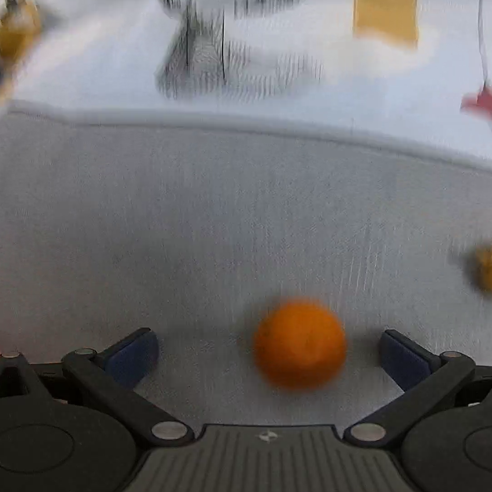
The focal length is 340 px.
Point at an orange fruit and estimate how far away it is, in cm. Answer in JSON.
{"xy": [301, 337], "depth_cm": 12.4}
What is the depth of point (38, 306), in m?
0.15
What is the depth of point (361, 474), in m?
0.05
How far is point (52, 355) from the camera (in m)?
0.14
